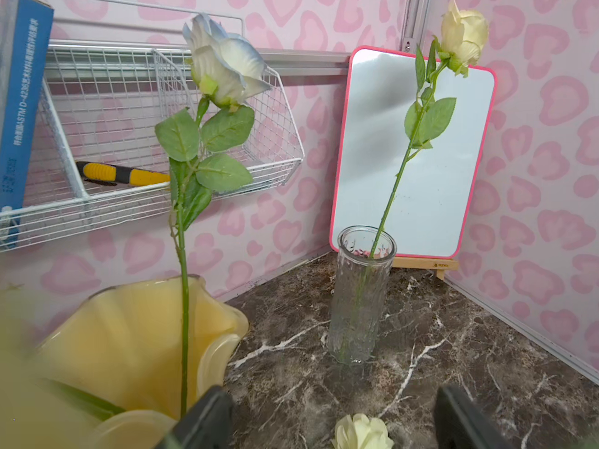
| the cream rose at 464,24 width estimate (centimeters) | 5.7 |
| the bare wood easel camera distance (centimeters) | 64.3 |
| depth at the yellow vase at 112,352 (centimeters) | 25.4 |
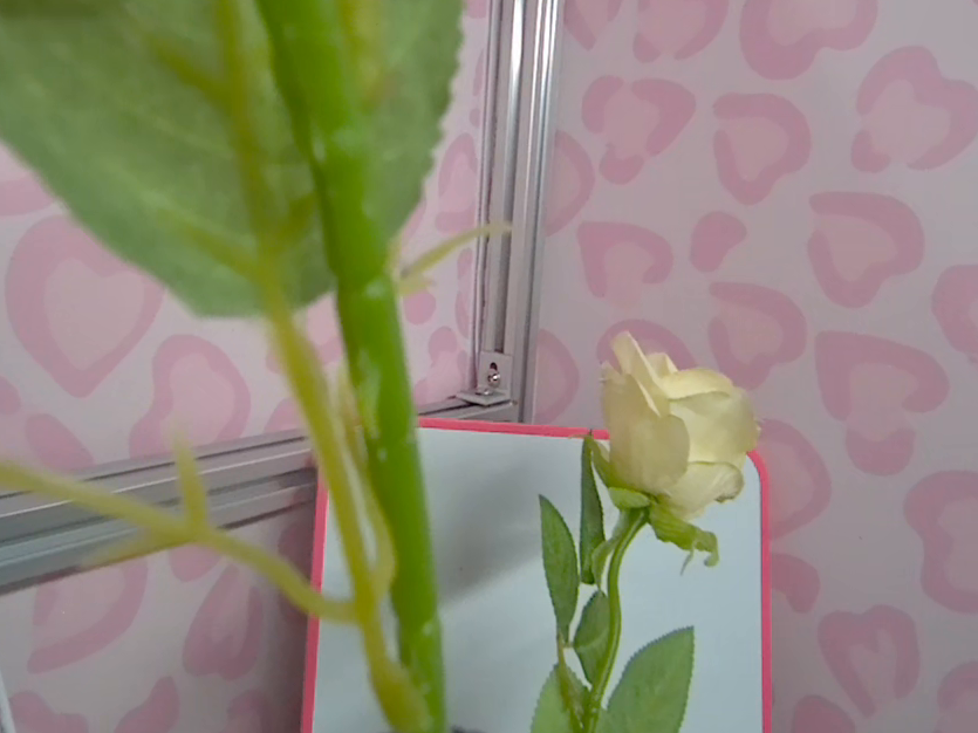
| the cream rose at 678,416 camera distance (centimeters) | 28.8 |
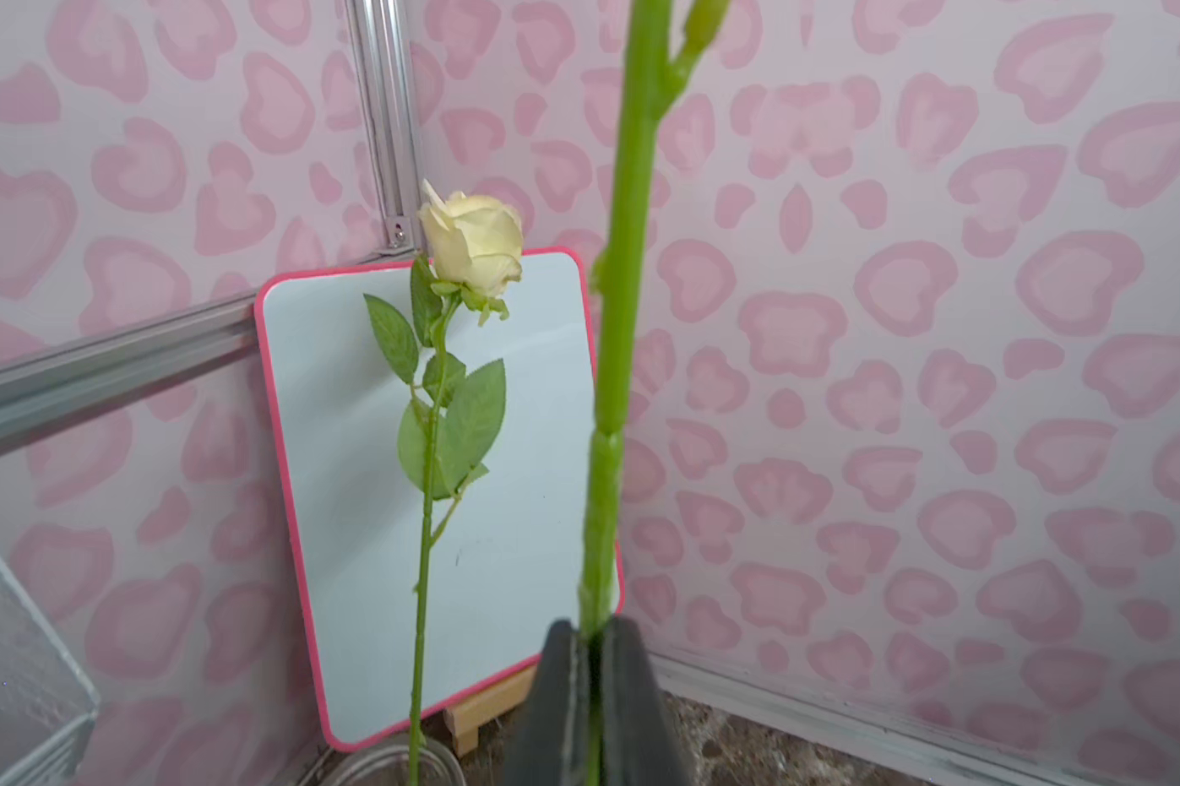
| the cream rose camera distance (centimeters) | 32.4 |
